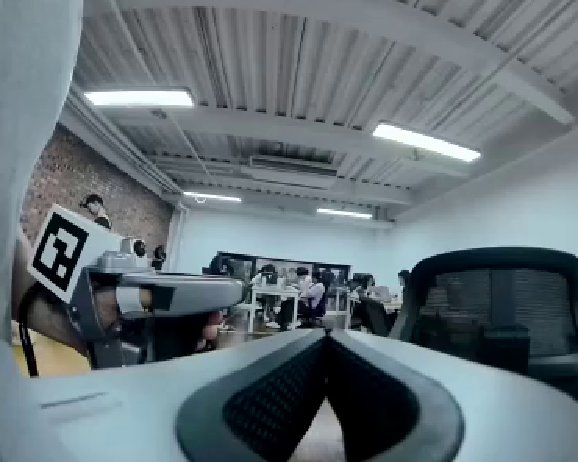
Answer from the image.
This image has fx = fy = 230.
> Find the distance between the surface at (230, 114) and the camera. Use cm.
The surface at (230, 114) sits about 269.1 cm away.
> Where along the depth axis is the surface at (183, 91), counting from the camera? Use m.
1.659 m from the camera.
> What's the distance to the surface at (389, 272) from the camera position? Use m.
Roughly 4.776 m from the viewpoint.
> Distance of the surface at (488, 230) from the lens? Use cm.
The camera is 252.5 cm from the surface at (488, 230).
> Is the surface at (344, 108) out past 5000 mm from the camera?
no
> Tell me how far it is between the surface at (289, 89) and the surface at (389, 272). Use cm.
About 412.6 cm, straight-line.
